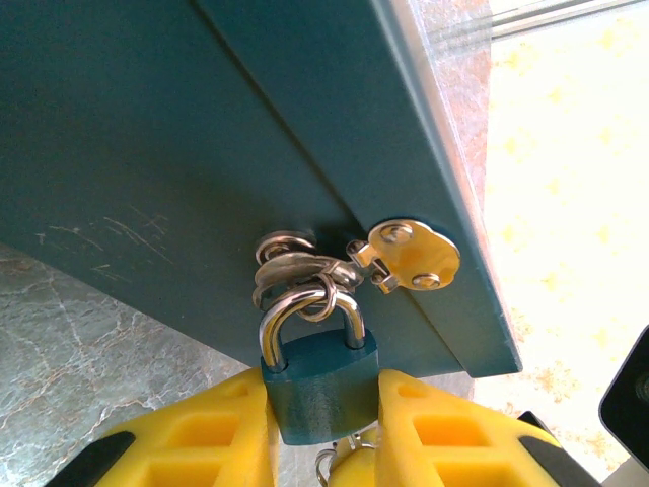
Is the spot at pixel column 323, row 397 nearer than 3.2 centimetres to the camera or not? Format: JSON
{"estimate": false}
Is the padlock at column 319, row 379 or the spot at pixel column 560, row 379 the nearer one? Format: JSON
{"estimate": "padlock at column 319, row 379"}
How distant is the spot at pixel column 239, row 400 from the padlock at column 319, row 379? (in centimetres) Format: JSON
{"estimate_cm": 1.6}
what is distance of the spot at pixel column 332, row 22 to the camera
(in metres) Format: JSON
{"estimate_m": 0.041}
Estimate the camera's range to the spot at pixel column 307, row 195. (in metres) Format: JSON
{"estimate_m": 0.065}
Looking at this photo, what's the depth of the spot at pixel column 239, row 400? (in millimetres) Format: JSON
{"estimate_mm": 76}
